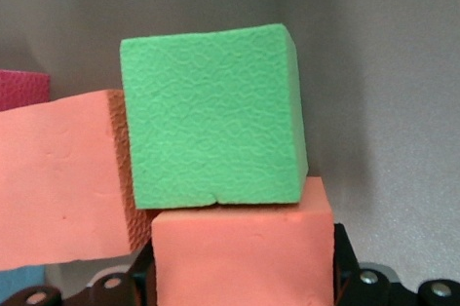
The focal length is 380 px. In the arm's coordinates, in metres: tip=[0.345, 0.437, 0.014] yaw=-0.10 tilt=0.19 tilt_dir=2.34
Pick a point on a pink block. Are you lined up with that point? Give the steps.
Pink block: at (242, 269)
Going straight down, the gripper lands at: (251, 238)
Offset right in the image ≈ 0.006 m, ignoring height (the point only appears left of the landing spot because of the viewpoint)
Offset up in the image ≈ 0.005 m, ignoring height (the point only appears below the landing spot because of the viewpoint)
Image right, in the arm's axes = (cos(yaw), sin(yaw)) = (cos(-0.10), sin(-0.10)) = (0.995, -0.100)
Image up, in the arm's axes = (-sin(yaw), cos(yaw)) = (0.100, 0.995)
Move = offset right · image right + offset up · image up = 0.006 · (0.995, -0.100) + 0.005 · (0.100, 0.995) = (0.006, 0.004) m
Goal = tip + move = (0.345, 0.437) + (0.006, 0.004) = (0.351, 0.441) m
Distance to move = √(0.006² + 0.004²) = 0.007 m
Lined up (within 0.02 m)? 0.007 < 0.02, so yes
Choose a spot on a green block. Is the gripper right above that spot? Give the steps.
Green block: at (211, 98)
Going straight down, the gripper lands at: (251, 238)
Offset right in the image ≈ -0.003 m
Offset up in the image ≈ 0.060 m
Image right, in the arm's axes = (cos(yaw), sin(yaw)) = (cos(-0.10), sin(-0.10)) = (0.995, -0.100)
Image up, in the arm's axes = (-sin(yaw), cos(yaw)) = (0.100, 0.995)
Move = offset right · image right + offset up · image up = -0.003 · (0.995, -0.100) + 0.060 · (0.100, 0.995) = (0.003, 0.060) m
Goal = tip + move = (0.345, 0.437) + (0.003, 0.060) = (0.348, 0.497) m
Distance to move = √(0.003² + 0.060²) = 0.060 m
Lined up (within 0.02 m)? 0.060 ≥ 0.02, so no
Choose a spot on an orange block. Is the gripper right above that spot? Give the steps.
Orange block: at (50, 163)
Going straight down, the gripper lands at: (251, 238)
Offset right in the image ≈ -0.062 m
Offset up in the image ≈ 0.038 m
Image right, in the arm's axes = (cos(yaw), sin(yaw)) = (cos(-0.10), sin(-0.10)) = (0.995, -0.100)
Image up, in the arm's axes = (-sin(yaw), cos(yaw)) = (0.100, 0.995)
Move = offset right · image right + offset up · image up = -0.062 · (0.995, -0.100) + 0.038 · (0.100, 0.995) = (-0.058, 0.044) m
Goal = tip + move = (0.345, 0.437) + (-0.058, 0.044) = (0.287, 0.481) m
Distance to move = √((-0.058)² + 0.044²) = 0.073 m
Lined up (within 0.02 m)? 0.073 ≥ 0.02, so no
